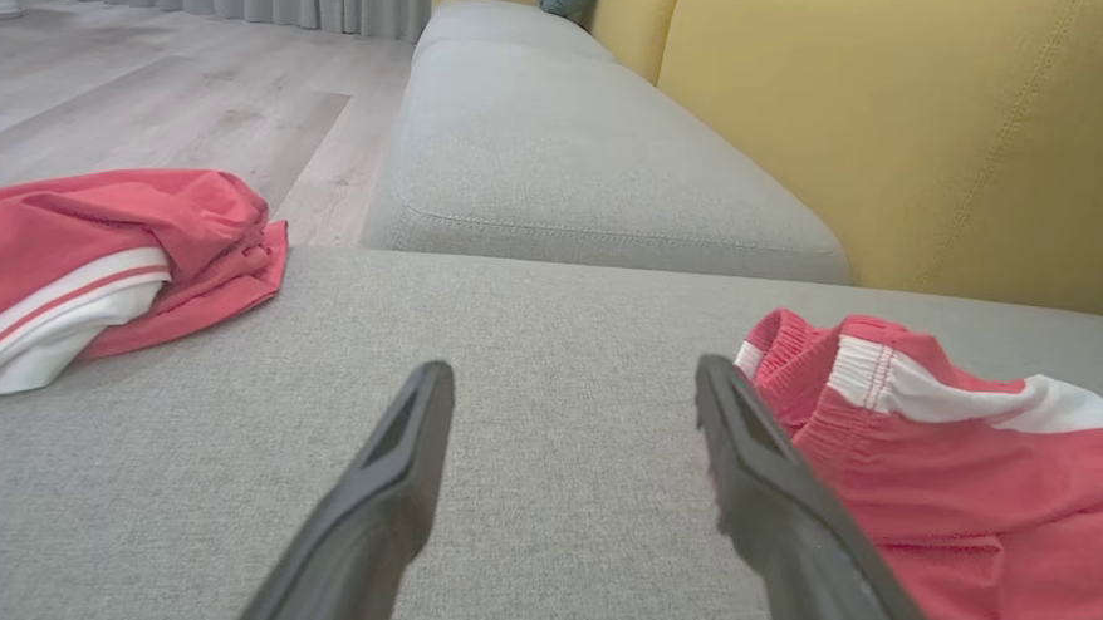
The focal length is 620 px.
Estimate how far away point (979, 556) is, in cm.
21.4
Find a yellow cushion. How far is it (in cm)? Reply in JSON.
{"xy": [976, 94], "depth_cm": 62.7}
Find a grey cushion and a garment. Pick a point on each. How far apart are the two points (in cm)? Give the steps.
Grey cushion: at (552, 163), depth ~ 71.3 cm
Garment: at (10, 286), depth ~ 26.6 cm
Offset across the image ~ 28.5 cm
Depth offset = 71.3 - 26.6 = 44.7 cm
Distance = sqrt(offset across the image**2 + depth offset**2) = sqrt(28.5**2 + 44.7**2) = 53.0 cm
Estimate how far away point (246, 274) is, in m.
0.36
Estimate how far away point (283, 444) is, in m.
0.26
